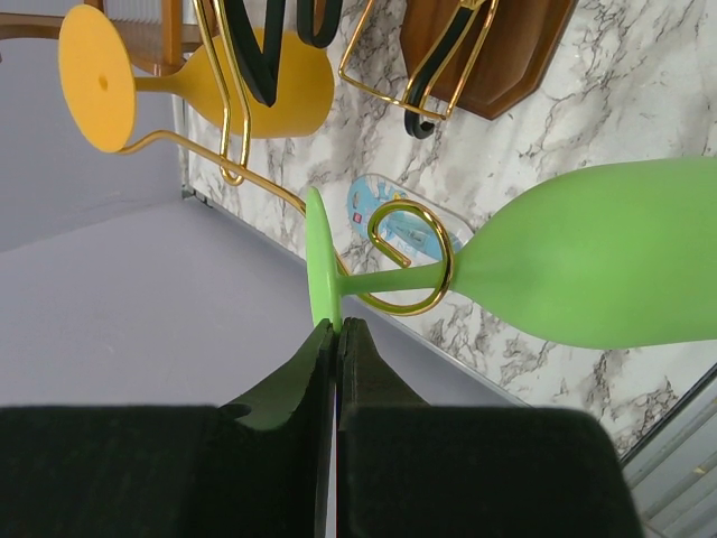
- Could you tell me how far apart the spot at pixel (193, 183) and the spot at pixel (373, 195) really are? (in cm) No need to be exact.
- 36 centimetres
- Could you tell me how far apart the spot at pixel (59, 334) and the spot at pixel (509, 235) really are? (in cm) No need to be exact.
- 52 centimetres
- Could you tell me how far apart the spot at pixel (506, 172) and the spot at pixel (683, 467) really are? (in cm) No need to be exact.
- 33 centimetres
- Checking: how far is the spot at pixel (215, 137) from my camera right now? (in cm) No need to be exact.
- 64 centimetres
- Give the depth of the spot at pixel (683, 467) relative to the camera. (in cm) No need to be exact.
- 41 centimetres
- depth check: the spot at pixel (59, 334) vs the spot at pixel (193, 183), which is farther
- The spot at pixel (193, 183)
- How far away does the spot at pixel (373, 195) sit from the point where this was shot? (in cm) No need to be exact.
- 50 centimetres
